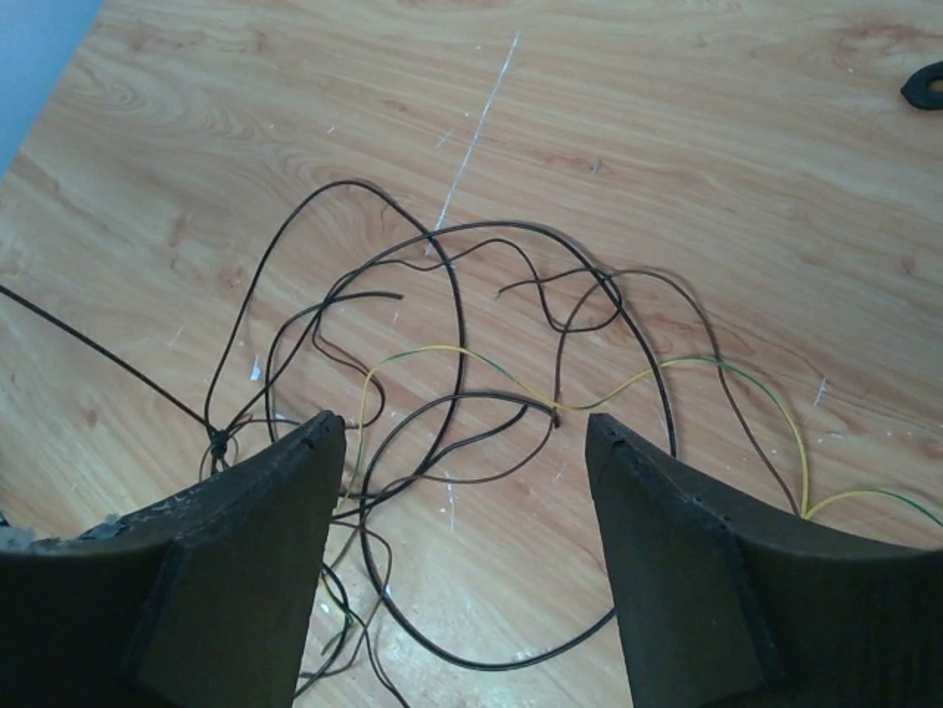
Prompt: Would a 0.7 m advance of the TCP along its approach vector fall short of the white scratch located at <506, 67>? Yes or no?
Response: No.

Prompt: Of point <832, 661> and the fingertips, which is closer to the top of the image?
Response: The fingertips.

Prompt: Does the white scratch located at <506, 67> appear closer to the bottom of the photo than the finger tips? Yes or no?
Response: No.

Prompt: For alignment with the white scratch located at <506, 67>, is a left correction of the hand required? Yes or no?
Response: No.

